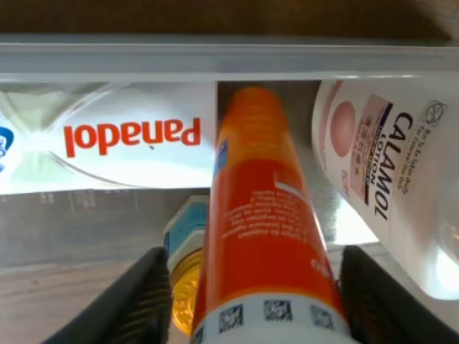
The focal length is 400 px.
lateral offset of the white bottle at pixel (x=407, y=131) from the gripper fingers? No need to be exact. -> right by 0.04 m
Need the vertical delta between the gripper's pointing axis and the white bottle at pixel (x=407, y=131) in gripper coordinates. No need to be exact. -> up by 0.02 m
What's the forward offset of the white bottle at pixel (x=407, y=131) from the fingertips along the tool axis? No need to be exact. -> about 0.03 m
